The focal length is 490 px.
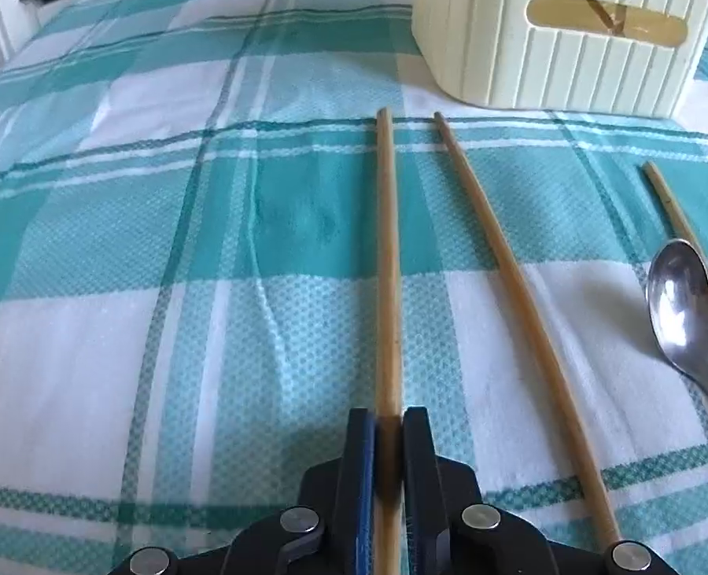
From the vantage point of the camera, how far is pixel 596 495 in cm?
10.7

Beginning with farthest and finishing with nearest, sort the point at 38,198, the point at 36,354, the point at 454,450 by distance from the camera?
1. the point at 38,198
2. the point at 36,354
3. the point at 454,450

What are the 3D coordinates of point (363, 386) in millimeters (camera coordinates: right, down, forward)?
(2, 28, 134)

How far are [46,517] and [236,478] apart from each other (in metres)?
0.061

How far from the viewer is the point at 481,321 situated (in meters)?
0.147

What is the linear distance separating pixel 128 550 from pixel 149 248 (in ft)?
0.356

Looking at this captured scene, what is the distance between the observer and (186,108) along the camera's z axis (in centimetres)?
23.5

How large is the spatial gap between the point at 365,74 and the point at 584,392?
0.201 metres

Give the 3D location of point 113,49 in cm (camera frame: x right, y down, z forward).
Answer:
(-18.7, -18.3, 30.9)

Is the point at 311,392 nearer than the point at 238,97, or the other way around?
the point at 311,392

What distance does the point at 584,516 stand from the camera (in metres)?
0.106

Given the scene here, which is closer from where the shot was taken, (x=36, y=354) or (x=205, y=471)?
(x=205, y=471)

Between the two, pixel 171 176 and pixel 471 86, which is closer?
pixel 171 176

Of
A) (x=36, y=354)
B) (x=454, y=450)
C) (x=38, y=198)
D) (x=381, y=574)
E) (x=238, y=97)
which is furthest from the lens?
(x=238, y=97)

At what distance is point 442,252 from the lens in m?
0.165

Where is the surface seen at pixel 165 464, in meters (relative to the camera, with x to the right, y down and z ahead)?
(-0.052, 0.048, 0.120)

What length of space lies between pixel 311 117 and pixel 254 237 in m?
0.082

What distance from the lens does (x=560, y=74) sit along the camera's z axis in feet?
0.691

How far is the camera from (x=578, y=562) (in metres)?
0.062

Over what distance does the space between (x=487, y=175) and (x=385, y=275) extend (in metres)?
0.071

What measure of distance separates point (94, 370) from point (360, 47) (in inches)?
9.31

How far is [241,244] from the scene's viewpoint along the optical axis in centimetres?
17.0

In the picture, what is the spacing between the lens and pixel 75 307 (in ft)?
0.508
